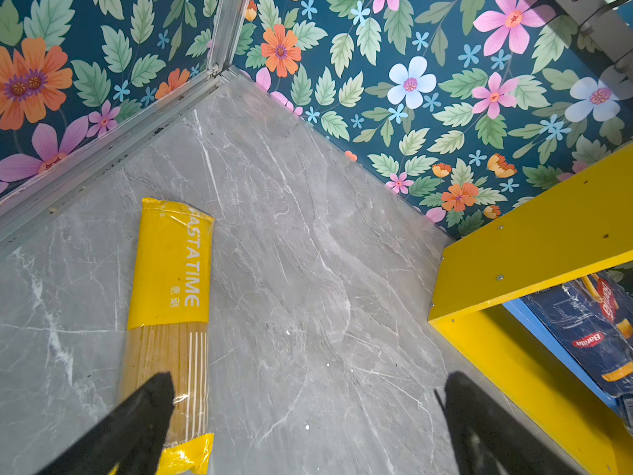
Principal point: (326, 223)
Q: I need the 3D location of the label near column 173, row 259 in the camera's coordinate frame (x right, y down, z forward). What is it in cm?
A: (-15.9, 3.4, 32.2)
